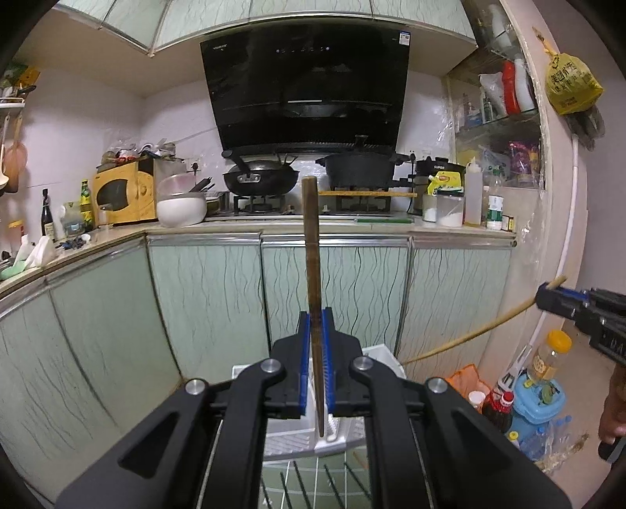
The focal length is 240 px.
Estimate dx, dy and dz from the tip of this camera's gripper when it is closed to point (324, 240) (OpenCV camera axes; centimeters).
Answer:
(3.2, -9.4, 55.7)

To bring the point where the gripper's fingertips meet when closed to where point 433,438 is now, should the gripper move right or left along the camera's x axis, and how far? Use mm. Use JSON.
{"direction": "right", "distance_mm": 34}

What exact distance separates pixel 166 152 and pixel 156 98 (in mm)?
654

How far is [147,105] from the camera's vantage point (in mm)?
1058

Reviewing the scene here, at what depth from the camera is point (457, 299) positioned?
27.75 inches

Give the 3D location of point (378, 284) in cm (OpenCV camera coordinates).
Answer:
(19.9, 7.1, 71.6)

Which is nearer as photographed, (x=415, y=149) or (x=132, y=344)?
(x=132, y=344)

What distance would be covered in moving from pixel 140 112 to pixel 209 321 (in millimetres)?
1447

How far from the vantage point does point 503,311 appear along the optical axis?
0.701 m

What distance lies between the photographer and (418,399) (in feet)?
0.213

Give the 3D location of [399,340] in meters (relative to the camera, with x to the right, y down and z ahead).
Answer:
(0.295, 0.272, 0.757)

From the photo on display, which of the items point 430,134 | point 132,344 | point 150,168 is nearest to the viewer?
point 132,344

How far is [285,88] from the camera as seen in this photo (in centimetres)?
85.1

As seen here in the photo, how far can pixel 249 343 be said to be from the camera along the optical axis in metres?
0.804

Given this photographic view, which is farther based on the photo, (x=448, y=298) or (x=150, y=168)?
(x=150, y=168)

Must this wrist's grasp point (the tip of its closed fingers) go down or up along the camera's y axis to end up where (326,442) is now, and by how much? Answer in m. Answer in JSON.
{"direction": "down", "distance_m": 0.262}

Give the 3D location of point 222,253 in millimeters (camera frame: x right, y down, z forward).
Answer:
(-284, -22, 714)

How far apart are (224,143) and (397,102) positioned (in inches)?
34.02

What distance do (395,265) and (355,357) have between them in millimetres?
652

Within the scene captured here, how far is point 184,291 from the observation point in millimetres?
761

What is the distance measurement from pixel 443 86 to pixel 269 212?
1.231 meters

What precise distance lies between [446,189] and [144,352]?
1.269 m

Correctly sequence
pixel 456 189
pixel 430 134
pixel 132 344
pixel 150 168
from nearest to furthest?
pixel 132 344 → pixel 456 189 → pixel 150 168 → pixel 430 134

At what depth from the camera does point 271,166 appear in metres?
0.839

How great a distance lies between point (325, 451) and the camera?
30.5 centimetres

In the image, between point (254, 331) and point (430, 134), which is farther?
point (430, 134)

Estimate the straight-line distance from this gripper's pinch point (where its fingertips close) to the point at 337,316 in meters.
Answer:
0.646
